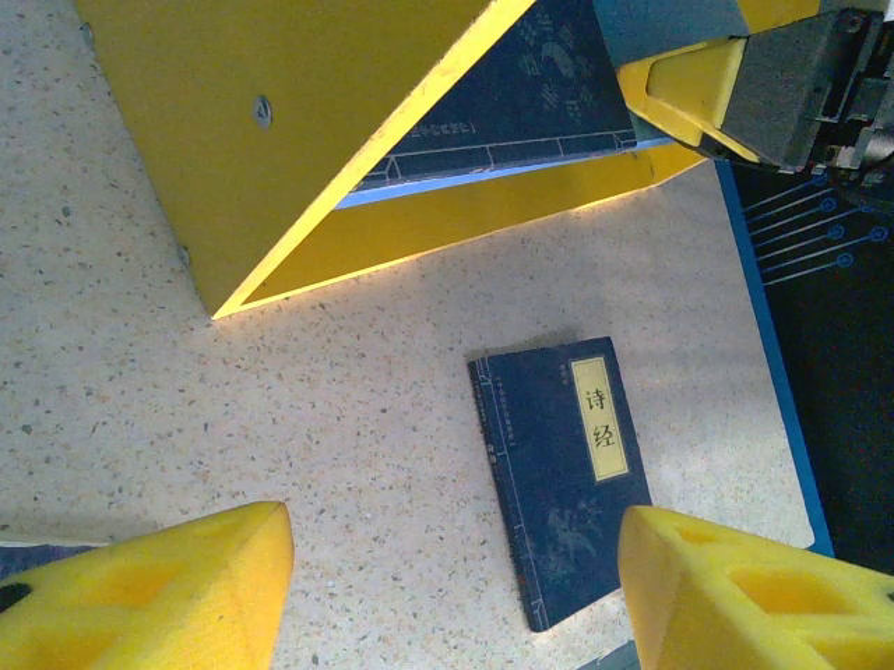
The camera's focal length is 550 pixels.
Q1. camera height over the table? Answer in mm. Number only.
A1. 296

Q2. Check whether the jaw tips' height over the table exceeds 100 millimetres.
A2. yes

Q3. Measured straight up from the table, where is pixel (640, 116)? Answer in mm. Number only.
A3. 156

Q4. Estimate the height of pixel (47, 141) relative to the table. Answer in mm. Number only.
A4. 0

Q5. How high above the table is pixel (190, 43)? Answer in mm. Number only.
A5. 109

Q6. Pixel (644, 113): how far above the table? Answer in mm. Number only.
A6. 160

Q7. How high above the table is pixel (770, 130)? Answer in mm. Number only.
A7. 219

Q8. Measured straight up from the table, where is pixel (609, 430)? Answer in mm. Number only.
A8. 24

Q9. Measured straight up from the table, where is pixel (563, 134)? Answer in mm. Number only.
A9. 156

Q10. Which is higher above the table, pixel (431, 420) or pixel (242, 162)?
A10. pixel (242, 162)

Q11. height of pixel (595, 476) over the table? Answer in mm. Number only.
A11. 17

